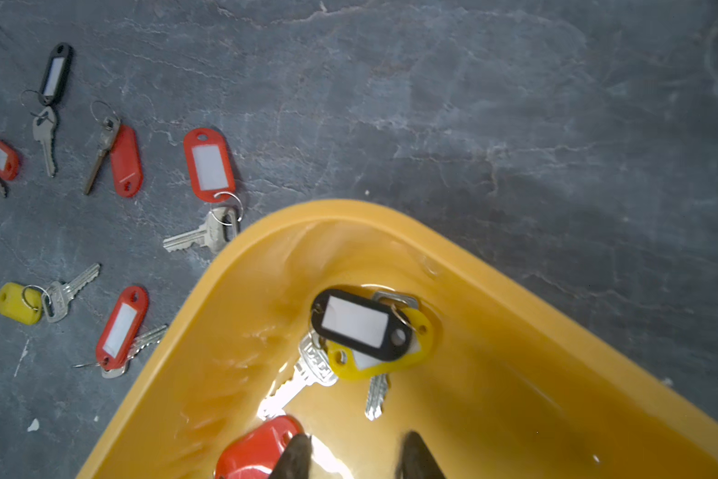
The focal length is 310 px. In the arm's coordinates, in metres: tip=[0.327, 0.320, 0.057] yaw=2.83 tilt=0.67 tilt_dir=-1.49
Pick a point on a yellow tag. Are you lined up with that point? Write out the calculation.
Yellow tag: pixel (350, 363)
Going straight down, the gripper lands at: (386, 401)
Error right in the image ≈ -0.015 m
Error up in the image ≈ 0.015 m
Image right, in the arm's axes = (cos(yaw), sin(yaw)) = (cos(2.83), sin(2.83)) = (-0.952, 0.307)
Image up, in the arm's axes = (-sin(yaw), cos(yaw)) = (-0.307, -0.952)
Move = error right · image right + error up · image up = -0.015 · (-0.952, 0.307) + 0.015 · (-0.307, -0.952) = (0.010, -0.019) m
Target = tip + move = (0.327, 0.320) + (0.010, -0.019) = (0.337, 0.301) m
Distance to move = √(0.010² + (-0.019)²) = 0.021 m
Lined up (within 0.02 m)? 0.021 ≥ 0.02, so no
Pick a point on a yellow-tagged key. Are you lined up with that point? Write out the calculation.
Yellow-tagged key: pixel (14, 309)
Going straight down, the gripper lands at: (386, 401)
Error right in the image ≈ -0.264 m
Error up in the image ≈ 0.037 m
Image right, in the arm's axes = (cos(yaw), sin(yaw)) = (cos(2.83), sin(2.83)) = (-0.952, 0.307)
Image up, in the arm's axes = (-sin(yaw), cos(yaw)) = (-0.307, -0.952)
Move = error right · image right + error up · image up = -0.264 · (-0.952, 0.307) + 0.037 · (-0.307, -0.952) = (0.240, -0.116) m
Target = tip + move = (0.327, 0.320) + (0.240, -0.116) = (0.567, 0.204) m
Distance to move = √(0.240² + (-0.116)²) = 0.267 m
Lined up (within 0.02 m)? 0.267 ≥ 0.02, so no
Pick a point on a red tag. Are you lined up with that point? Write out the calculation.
Red tag: pixel (246, 462)
Going straight down, the gripper lands at: (386, 401)
Error right in the image ≈ -0.068 m
Error up in the image ≈ -0.030 m
Image right, in the arm's axes = (cos(yaw), sin(yaw)) = (cos(2.83), sin(2.83)) = (-0.952, 0.307)
Image up, in the arm's axes = (-sin(yaw), cos(yaw)) = (-0.307, -0.952)
Move = error right · image right + error up · image up = -0.068 · (-0.952, 0.307) + (-0.030) · (-0.307, -0.952) = (0.074, 0.008) m
Target = tip + move = (0.327, 0.320) + (0.074, 0.008) = (0.401, 0.328) m
Distance to move = √(0.074² + 0.008²) = 0.074 m
Lined up (within 0.02 m)? 0.074 ≥ 0.02, so no
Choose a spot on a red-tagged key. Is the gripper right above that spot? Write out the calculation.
Red-tagged key: pixel (206, 153)
Going straight down, the gripper lands at: (386, 401)
Error right in the image ≈ -0.102 m
Error up in the image ≈ 0.120 m
Image right, in the arm's axes = (cos(yaw), sin(yaw)) = (cos(2.83), sin(2.83)) = (-0.952, 0.307)
Image up, in the arm's axes = (-sin(yaw), cos(yaw)) = (-0.307, -0.952)
Move = error right · image right + error up · image up = -0.102 · (-0.952, 0.307) + 0.120 · (-0.307, -0.952) = (0.060, -0.146) m
Target = tip + move = (0.327, 0.320) + (0.060, -0.146) = (0.387, 0.174) m
Distance to move = √(0.060² + (-0.146)²) = 0.158 m
Lined up (within 0.02 m)? 0.158 ≥ 0.02, so no
